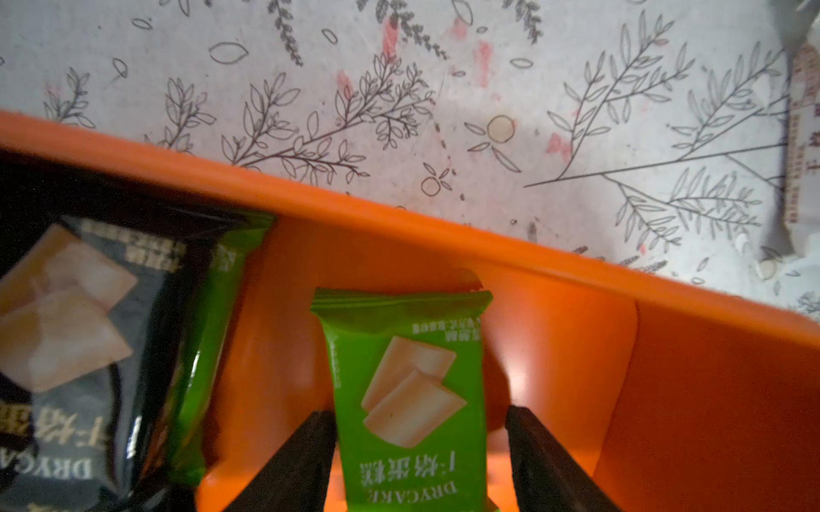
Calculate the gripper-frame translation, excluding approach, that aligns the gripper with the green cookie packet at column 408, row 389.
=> left by 0.1 centimeters, up by 2.3 centimeters
